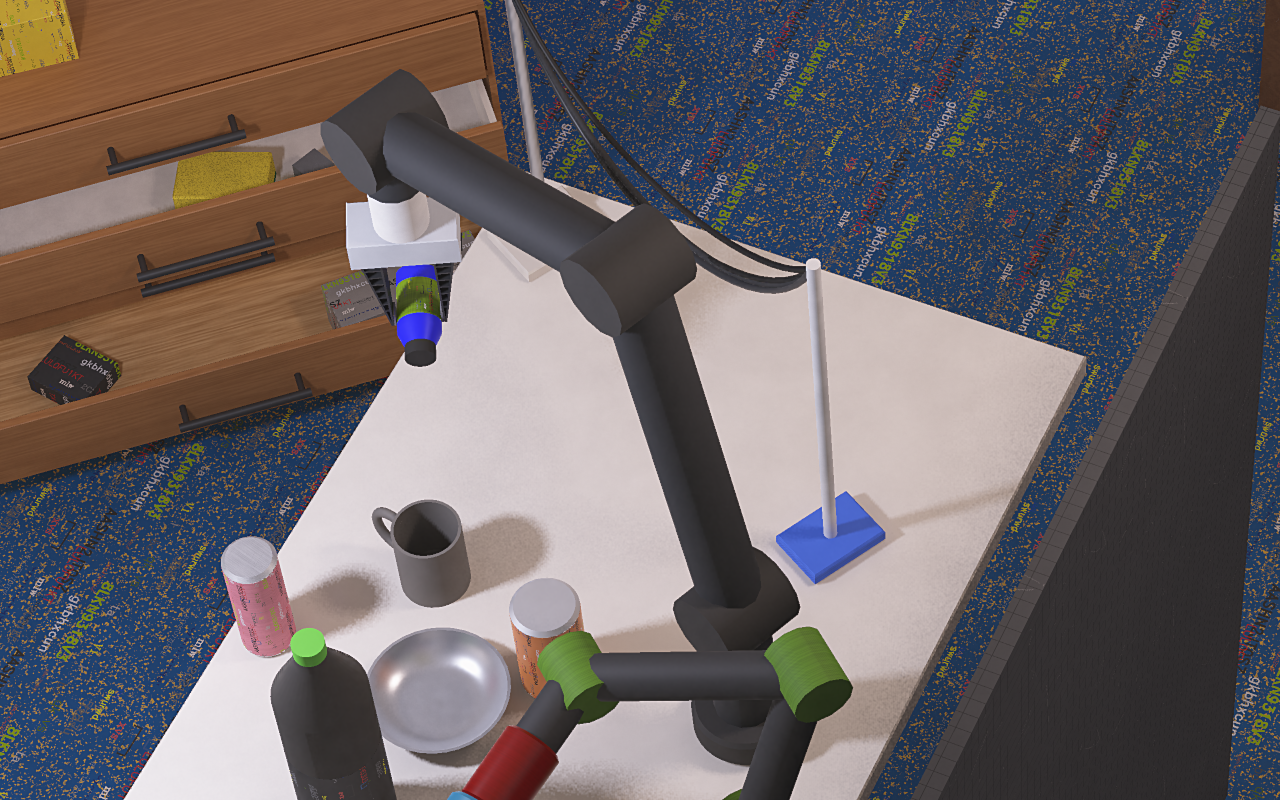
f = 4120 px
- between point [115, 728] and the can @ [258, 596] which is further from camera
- point [115, 728]
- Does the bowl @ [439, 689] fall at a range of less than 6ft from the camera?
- no
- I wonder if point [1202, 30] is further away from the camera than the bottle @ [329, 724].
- yes
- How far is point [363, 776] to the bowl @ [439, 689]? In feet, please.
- 0.7ft
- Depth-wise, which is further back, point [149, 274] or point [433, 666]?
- point [149, 274]
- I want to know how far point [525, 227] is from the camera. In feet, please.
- 11.4ft
